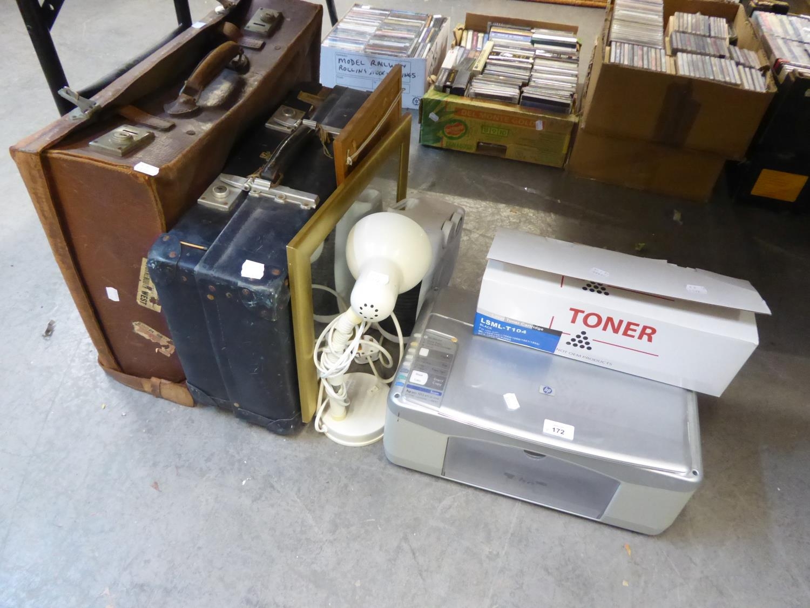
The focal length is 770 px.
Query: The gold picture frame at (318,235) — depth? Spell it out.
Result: Nine hundred ninety-seven millimetres.
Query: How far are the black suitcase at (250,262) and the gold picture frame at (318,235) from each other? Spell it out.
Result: Ninety-four millimetres.
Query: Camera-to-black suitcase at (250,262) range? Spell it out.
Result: Nine hundred sixty-six millimetres.
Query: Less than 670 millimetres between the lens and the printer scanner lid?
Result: No.
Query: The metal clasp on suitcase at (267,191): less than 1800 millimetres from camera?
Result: Yes.
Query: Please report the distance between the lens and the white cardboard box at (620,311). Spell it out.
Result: One thousand thirty-nine millimetres.
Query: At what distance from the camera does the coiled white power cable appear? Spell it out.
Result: One thousand seventy-four millimetres.
